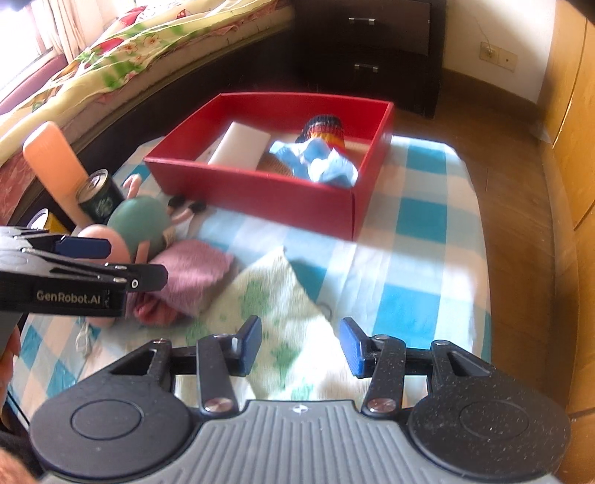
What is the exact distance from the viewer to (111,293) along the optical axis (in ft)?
0.383

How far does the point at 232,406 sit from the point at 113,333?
10.90 inches

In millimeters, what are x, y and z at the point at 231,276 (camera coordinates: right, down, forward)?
(-66, 18, 266)

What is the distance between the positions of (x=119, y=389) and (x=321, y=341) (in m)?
0.185

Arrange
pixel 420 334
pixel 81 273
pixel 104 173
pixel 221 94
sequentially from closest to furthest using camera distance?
pixel 81 273
pixel 420 334
pixel 104 173
pixel 221 94

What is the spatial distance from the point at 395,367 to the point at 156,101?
0.730m

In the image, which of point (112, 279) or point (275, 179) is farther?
point (275, 179)

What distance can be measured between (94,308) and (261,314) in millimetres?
153

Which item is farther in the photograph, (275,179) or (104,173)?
(104,173)

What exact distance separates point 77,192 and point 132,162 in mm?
206

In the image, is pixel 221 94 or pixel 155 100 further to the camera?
pixel 155 100

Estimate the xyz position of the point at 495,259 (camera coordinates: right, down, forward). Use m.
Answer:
(0.452, 0.002, 0.523)

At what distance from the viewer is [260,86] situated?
2.708 feet

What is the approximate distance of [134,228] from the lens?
0.246 metres

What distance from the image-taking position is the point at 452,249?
0.821 feet

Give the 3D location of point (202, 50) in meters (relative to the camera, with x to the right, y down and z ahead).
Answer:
(-0.261, -0.561, 0.557)

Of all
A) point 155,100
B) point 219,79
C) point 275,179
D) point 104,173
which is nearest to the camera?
point 275,179

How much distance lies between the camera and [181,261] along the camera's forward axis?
0.236 m

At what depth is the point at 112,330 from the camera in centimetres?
25.1

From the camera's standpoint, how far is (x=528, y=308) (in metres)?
0.450

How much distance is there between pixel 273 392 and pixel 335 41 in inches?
42.06

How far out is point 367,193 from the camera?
280 mm

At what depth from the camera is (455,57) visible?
2.745ft
